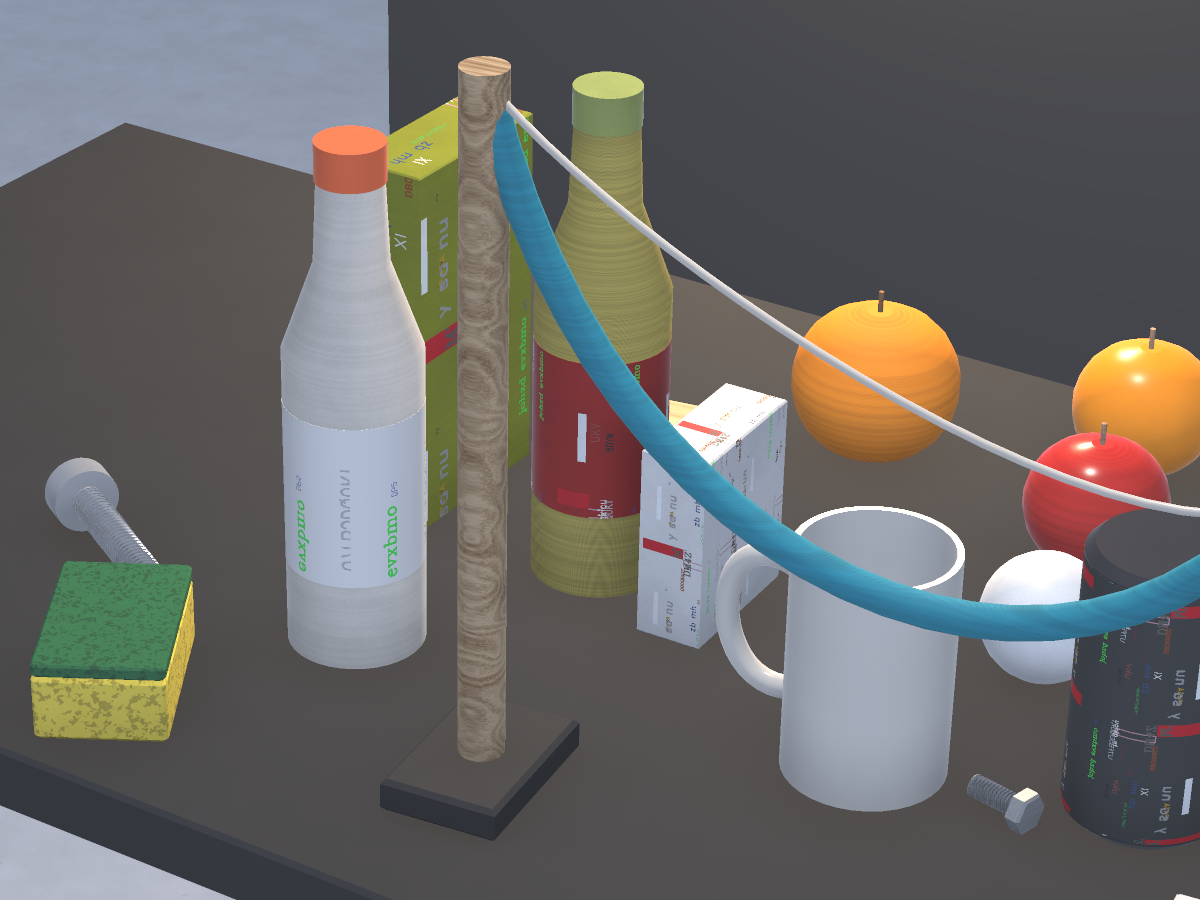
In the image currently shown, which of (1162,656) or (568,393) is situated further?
(568,393)

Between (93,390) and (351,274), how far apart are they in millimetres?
331

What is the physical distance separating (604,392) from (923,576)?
188 mm

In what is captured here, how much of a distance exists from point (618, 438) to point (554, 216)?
2.415 feet

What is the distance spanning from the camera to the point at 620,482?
150.0cm

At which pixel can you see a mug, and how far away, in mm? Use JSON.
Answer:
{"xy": [858, 663], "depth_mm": 1351}

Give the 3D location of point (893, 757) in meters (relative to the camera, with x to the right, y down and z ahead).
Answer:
(0.117, 0.122, 1.372)

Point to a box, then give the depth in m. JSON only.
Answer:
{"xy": [689, 532], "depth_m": 1.464}

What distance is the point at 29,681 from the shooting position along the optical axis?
1455 mm

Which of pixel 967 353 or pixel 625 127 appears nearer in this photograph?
pixel 625 127

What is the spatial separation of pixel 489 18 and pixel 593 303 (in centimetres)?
74.7

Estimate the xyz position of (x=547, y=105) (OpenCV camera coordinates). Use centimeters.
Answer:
(-3.3, -21.7, 217.7)

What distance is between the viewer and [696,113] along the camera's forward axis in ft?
6.952

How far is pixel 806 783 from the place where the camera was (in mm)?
1389

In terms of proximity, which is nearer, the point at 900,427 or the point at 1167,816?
the point at 1167,816

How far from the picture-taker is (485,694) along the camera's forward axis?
1367 mm

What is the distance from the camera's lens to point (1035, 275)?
2.036m

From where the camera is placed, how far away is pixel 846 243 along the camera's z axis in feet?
6.885

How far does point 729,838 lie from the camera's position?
136.4cm
